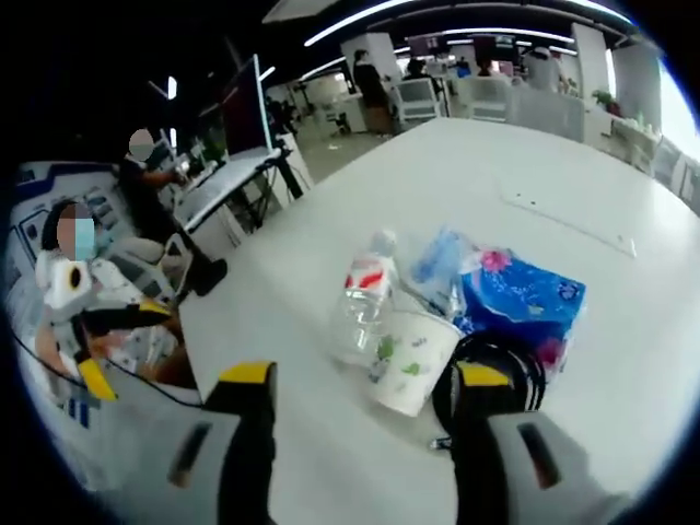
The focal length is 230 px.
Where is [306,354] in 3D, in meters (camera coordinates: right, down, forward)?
(-0.065, 0.109, 0.258)

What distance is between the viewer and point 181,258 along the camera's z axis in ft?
3.852

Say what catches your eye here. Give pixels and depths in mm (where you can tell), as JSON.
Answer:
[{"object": "flat clear sheet", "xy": [569, 219]}, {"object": "crumpled clear bag", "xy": [438, 263]}, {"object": "white paper cup", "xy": [413, 361], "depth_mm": 163}, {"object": "coiled black cable", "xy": [498, 366]}, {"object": "clear plastic bottle", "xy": [366, 293]}, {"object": "blue tissue packet", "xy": [523, 301], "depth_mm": 175}]

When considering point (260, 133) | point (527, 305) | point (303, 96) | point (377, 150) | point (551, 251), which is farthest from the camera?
point (303, 96)

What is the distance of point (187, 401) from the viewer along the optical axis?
0.220 metres

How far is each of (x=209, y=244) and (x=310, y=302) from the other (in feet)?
5.598

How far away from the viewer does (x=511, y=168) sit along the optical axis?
1.359 ft

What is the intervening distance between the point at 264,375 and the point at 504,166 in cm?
58.4

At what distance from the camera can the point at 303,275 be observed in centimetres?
35.9

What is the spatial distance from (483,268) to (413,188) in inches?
10.96

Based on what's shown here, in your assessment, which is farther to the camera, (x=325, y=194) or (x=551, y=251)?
(x=325, y=194)

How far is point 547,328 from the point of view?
14.5cm

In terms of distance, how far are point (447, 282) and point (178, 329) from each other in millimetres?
889

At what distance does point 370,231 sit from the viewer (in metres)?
0.388

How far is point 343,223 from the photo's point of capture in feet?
1.402

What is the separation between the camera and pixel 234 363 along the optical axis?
0.273m

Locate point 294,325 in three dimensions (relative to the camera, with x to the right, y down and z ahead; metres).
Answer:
(-0.089, 0.082, 0.294)

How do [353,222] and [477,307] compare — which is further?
[353,222]
